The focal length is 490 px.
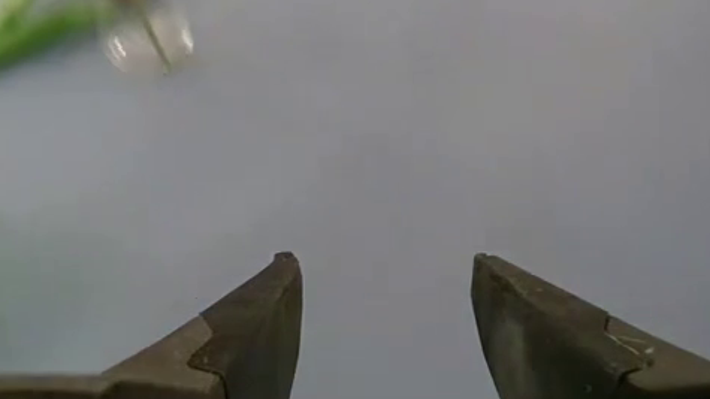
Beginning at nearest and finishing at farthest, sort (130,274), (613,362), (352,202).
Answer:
(613,362) < (130,274) < (352,202)

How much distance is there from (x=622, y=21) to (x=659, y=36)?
0.033 m

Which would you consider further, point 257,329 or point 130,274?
point 130,274

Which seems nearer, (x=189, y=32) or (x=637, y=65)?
(x=189, y=32)

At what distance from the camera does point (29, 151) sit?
288mm

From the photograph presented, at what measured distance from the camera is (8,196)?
0.276m

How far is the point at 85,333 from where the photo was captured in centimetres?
25.4

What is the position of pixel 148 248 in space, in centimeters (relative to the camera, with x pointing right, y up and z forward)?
(-11.9, -2.8, 27.6)

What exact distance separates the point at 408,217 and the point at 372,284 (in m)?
0.049

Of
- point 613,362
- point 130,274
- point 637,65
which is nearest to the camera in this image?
point 613,362

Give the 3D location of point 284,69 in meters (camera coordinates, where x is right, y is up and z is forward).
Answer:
(-0.049, 0.091, 0.336)

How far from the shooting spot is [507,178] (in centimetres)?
32.7

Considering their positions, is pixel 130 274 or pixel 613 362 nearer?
pixel 613 362

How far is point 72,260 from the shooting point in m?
0.267

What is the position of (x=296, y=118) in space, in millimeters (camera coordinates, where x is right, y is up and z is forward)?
(-39, 54, 322)

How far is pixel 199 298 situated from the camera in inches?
10.60

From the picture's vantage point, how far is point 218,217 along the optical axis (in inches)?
11.37

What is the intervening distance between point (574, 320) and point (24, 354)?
10.79 inches

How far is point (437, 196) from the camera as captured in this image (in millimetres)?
314

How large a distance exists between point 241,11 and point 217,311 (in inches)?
12.67

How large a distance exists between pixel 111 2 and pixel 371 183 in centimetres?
22.2

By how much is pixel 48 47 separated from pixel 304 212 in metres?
0.208

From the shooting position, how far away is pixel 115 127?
0.990ft
